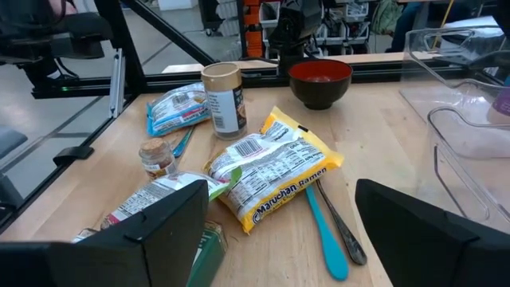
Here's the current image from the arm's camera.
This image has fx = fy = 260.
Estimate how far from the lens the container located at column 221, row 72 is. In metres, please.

0.377 m

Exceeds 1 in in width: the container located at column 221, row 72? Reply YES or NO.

YES

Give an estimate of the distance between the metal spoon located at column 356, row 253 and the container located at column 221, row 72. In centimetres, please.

28.8 cm

